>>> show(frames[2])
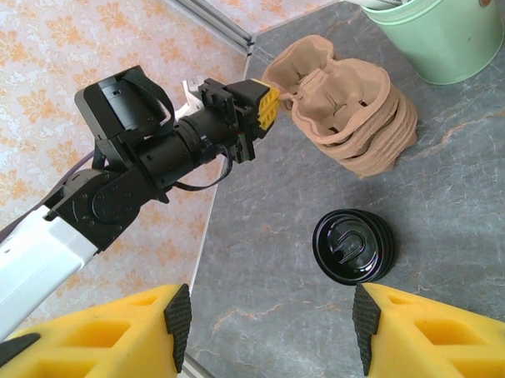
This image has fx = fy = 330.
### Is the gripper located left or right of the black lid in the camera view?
left

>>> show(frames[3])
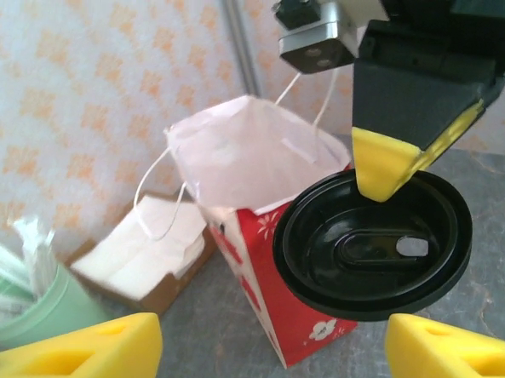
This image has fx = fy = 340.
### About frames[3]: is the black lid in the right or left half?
right

